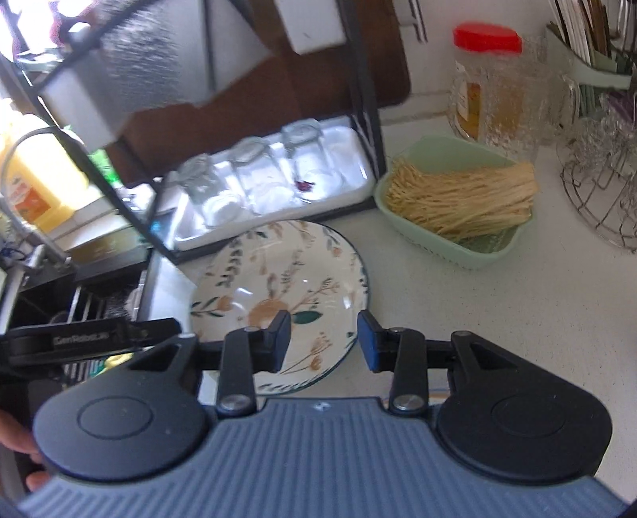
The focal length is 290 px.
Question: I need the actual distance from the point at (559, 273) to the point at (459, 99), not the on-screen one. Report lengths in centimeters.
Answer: 25.0 cm

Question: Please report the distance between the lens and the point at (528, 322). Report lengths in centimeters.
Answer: 21.7 cm

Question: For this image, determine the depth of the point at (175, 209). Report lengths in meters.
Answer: 0.448 m

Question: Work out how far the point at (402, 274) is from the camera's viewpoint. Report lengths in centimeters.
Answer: 28.3 cm

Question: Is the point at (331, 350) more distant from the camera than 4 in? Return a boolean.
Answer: True

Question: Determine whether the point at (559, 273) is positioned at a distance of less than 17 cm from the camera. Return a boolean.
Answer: False

